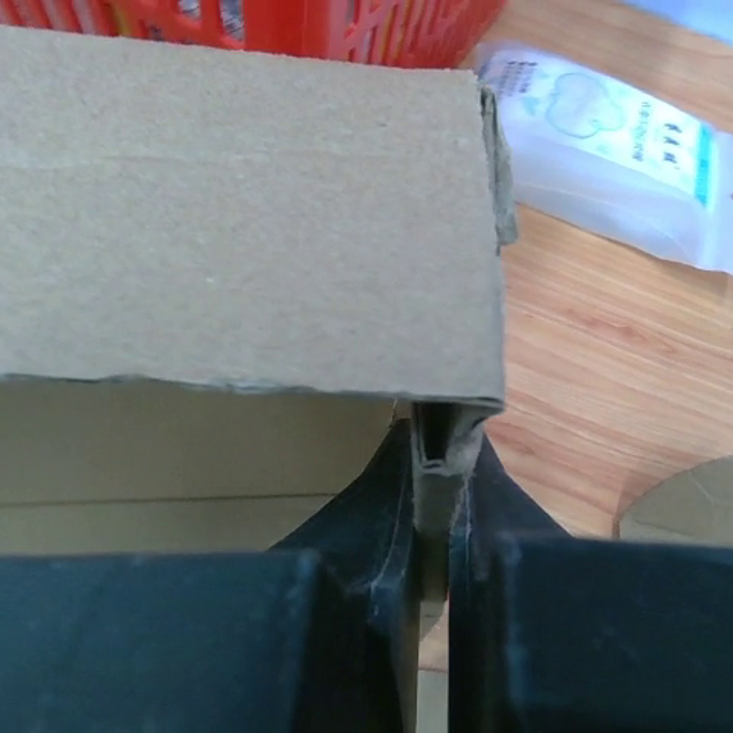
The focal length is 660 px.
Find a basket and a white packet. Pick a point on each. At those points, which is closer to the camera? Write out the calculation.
Basket: at (414, 34), depth ≈ 26.8 cm
White packet: at (626, 167), depth ≈ 30.2 cm
Depths: 26.8 < 30.2
Closer to the camera: basket
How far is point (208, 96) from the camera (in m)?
0.090
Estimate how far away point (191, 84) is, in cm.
9.0
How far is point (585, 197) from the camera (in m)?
0.317
